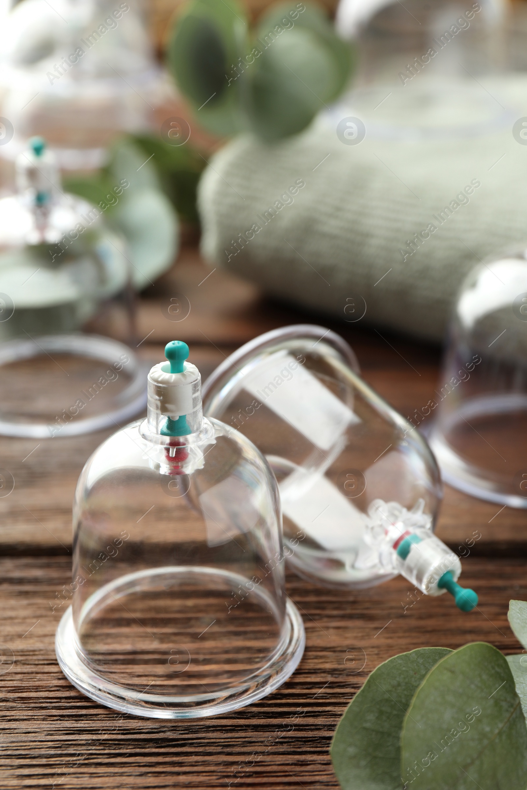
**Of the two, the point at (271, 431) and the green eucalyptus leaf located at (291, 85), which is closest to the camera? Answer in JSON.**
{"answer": "point at (271, 431)"}

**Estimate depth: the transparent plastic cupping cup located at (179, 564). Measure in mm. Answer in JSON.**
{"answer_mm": 336}

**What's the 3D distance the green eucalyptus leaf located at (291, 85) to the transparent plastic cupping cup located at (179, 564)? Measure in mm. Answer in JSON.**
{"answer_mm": 183}

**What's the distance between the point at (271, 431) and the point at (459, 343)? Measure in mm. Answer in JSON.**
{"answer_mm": 86}

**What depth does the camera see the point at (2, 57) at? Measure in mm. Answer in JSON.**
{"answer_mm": 538}

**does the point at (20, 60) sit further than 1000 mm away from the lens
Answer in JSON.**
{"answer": false}

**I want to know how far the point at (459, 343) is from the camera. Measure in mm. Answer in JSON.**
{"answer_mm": 411}

